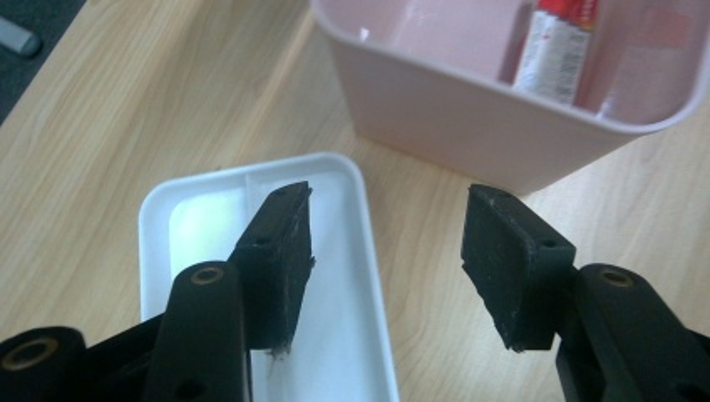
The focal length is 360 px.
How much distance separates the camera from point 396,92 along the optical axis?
18.0cm

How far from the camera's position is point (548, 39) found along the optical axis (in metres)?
0.255

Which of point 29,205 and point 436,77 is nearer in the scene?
point 436,77

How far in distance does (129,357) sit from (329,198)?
0.684 ft

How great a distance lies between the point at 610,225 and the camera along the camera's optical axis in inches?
9.72

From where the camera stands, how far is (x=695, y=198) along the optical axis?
245 mm

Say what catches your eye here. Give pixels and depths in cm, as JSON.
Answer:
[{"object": "tray", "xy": [352, 334], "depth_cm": 24.7}]

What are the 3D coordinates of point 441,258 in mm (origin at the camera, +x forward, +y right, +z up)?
(252, 60, -40)

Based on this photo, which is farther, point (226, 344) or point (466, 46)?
point (466, 46)

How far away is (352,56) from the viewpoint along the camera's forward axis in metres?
0.161

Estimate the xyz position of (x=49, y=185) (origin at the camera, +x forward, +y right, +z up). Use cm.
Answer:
(29.6, -25.1, 1.3)

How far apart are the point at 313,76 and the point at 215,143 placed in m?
0.095

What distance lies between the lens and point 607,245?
0.244 meters

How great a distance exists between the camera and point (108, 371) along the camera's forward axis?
0.062m

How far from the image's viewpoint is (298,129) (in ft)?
0.931

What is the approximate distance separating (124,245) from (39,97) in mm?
161

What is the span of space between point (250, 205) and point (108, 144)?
0.137 meters
